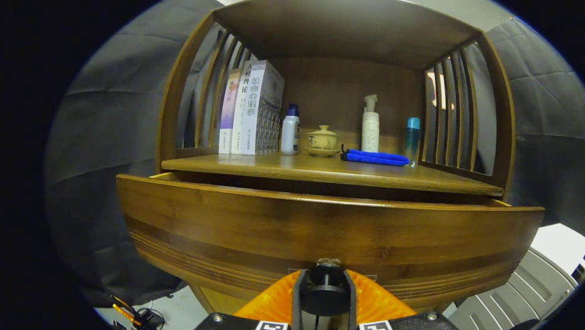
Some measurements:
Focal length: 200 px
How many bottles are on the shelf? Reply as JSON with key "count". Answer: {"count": 3}
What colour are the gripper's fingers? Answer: Orange
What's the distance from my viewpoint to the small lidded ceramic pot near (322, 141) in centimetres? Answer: Estimated at 43.8 centimeters.
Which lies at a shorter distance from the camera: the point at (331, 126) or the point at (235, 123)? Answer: The point at (235, 123) is the nearer one.
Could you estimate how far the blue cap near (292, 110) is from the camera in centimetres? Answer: Depth: 44.9 centimeters.
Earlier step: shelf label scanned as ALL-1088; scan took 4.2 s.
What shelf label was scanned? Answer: ALL-1088
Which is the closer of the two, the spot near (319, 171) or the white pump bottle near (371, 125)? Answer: The spot near (319, 171) is closest.
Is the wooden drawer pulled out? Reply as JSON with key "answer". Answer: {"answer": "yes"}
